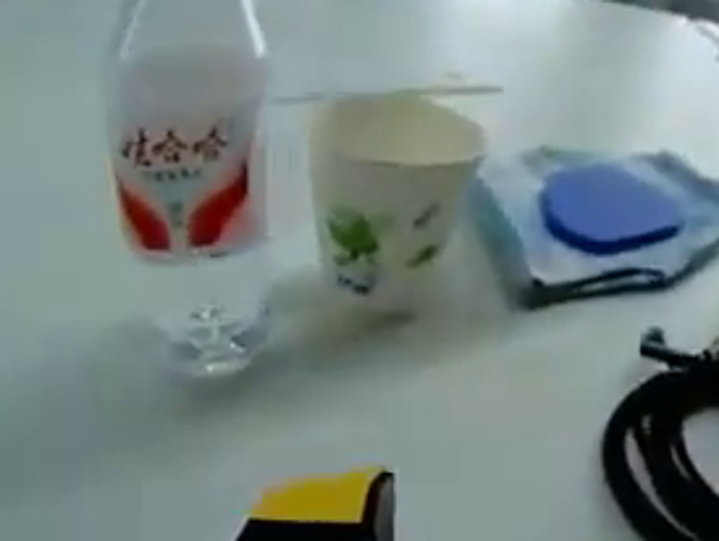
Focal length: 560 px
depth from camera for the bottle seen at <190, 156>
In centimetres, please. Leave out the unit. 15.9
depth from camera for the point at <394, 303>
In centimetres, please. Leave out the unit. 24.4
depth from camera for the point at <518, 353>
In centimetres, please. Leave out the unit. 23.9
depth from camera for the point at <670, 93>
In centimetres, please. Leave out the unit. 58.4
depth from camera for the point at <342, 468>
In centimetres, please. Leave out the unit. 19.2
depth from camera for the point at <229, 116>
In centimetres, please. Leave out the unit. 15.8
